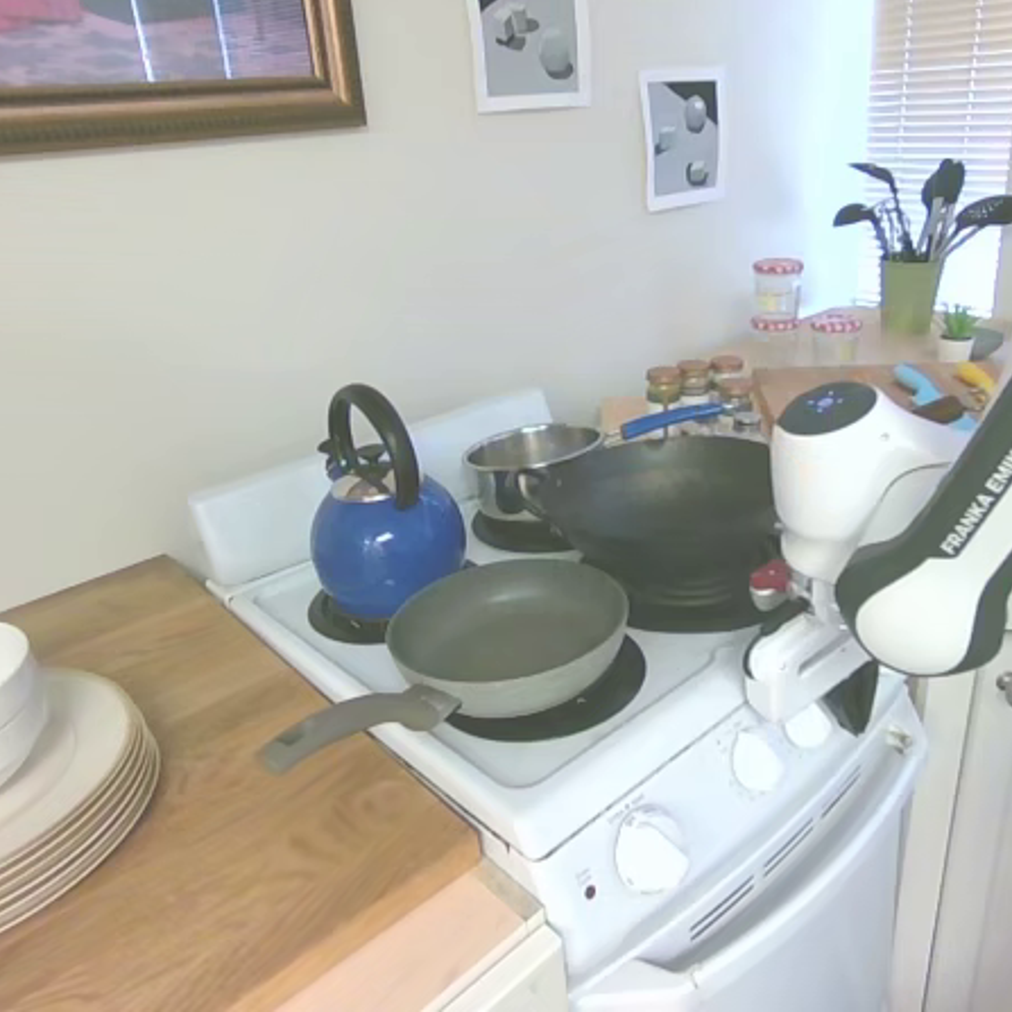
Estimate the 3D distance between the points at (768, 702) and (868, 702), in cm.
13.9
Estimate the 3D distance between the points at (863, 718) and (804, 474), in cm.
29.5
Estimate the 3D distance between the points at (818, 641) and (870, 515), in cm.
12.5
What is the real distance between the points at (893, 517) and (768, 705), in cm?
20.8
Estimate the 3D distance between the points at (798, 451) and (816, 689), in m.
0.220
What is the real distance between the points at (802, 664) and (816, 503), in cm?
15.1
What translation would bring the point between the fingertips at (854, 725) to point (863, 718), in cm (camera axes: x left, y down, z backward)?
-0.2, -1.1, 1.9
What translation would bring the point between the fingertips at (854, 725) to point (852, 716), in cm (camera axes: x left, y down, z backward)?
1.2, -1.7, 3.0
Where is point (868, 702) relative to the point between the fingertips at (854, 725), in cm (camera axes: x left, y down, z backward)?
-0.3, -2.7, 2.5
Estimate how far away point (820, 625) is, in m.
0.683
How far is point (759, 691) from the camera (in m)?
0.691
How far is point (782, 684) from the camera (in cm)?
68.3
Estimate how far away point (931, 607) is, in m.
0.506
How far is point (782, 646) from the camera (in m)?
0.674
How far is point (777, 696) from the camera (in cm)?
68.5
